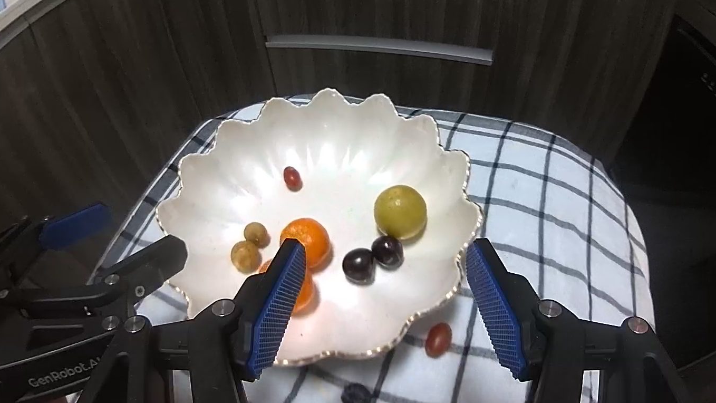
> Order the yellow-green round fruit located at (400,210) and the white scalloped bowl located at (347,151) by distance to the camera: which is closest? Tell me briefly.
The yellow-green round fruit is nearer the lens.
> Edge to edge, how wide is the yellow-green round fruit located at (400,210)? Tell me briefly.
I'd estimate 4.5 centimeters.
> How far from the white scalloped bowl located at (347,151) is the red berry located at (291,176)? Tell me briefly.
Looks like 6.9 centimeters.
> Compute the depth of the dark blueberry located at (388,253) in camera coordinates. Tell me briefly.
It's about 26.0 centimeters away.
